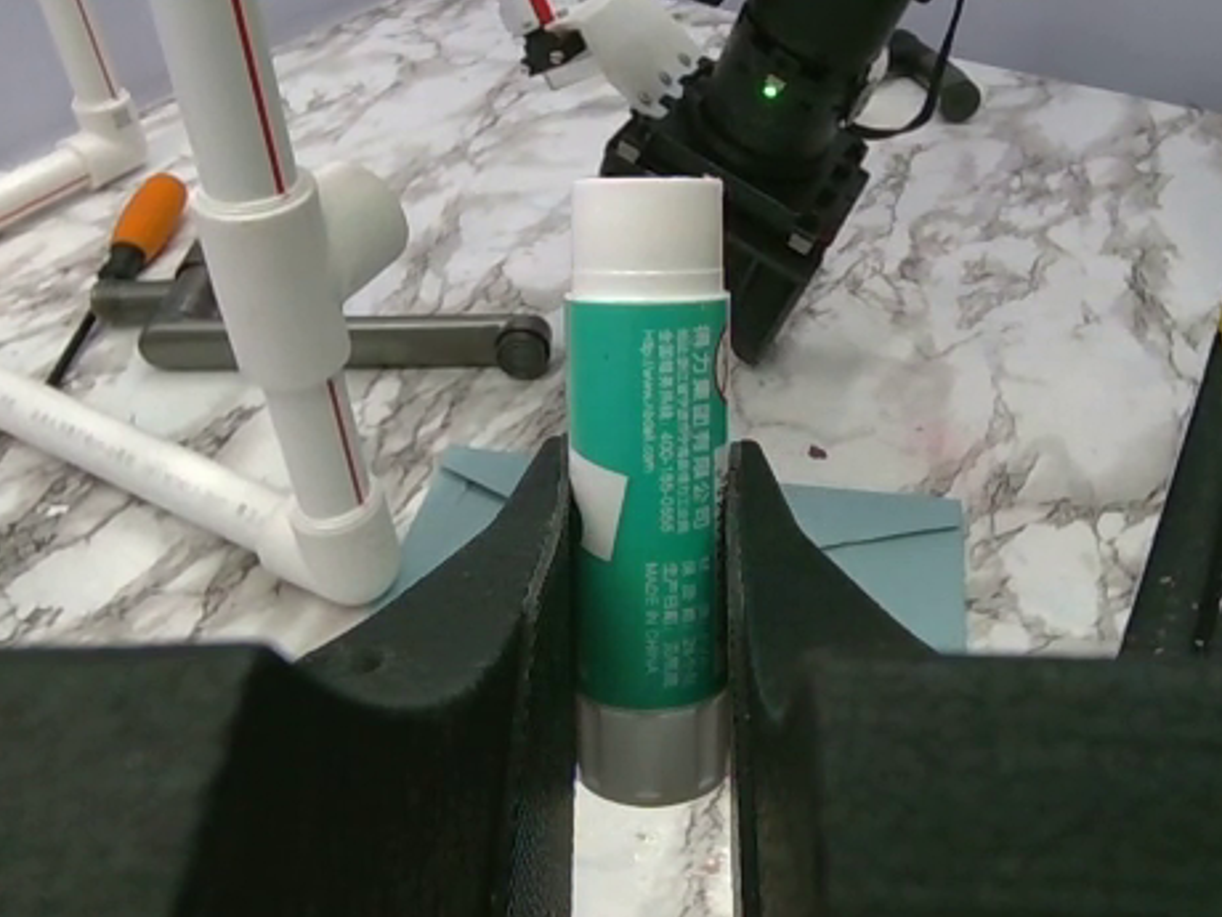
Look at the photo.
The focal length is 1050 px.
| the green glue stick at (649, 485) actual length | 3 in |
